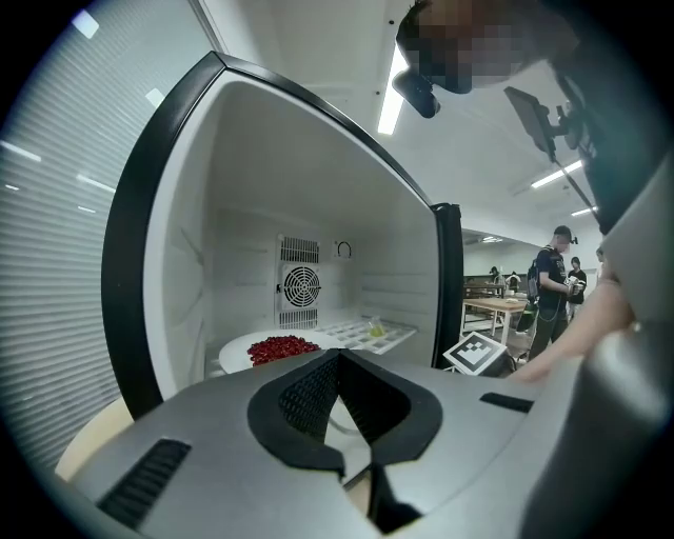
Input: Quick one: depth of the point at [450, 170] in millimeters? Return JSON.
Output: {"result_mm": 2249}
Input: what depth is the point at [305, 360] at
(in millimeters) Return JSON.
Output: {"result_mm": 91}
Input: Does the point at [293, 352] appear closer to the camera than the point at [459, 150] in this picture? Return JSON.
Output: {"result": true}
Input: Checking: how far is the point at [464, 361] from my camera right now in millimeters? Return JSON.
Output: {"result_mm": 162}
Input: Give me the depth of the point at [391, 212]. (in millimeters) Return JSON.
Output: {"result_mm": 266}
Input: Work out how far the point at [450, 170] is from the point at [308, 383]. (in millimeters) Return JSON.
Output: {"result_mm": 3590}
